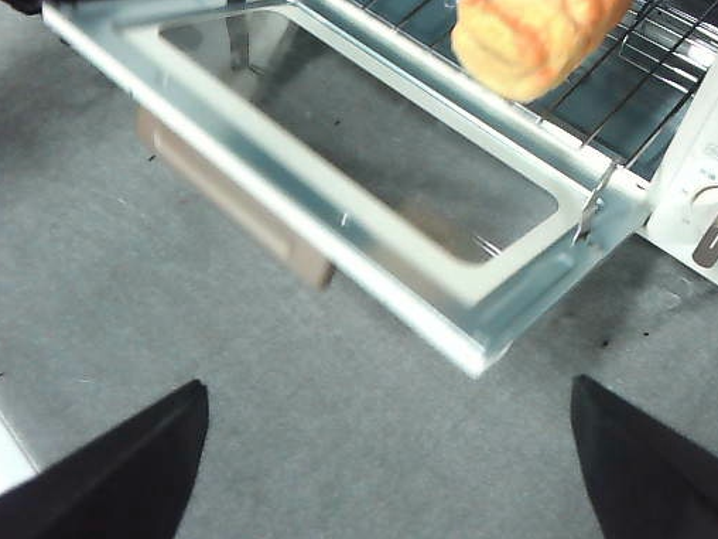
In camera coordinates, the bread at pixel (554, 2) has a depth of 0.281 meters.
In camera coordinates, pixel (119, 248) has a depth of 0.401 meters.
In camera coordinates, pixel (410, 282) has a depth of 0.253 meters.
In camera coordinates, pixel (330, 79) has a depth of 0.443 meters.
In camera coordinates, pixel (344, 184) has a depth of 0.290 meters.
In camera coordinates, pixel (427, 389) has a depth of 0.341 meters.
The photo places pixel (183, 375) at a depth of 0.360 meters.
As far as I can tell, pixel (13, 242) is 0.411 meters from the camera.
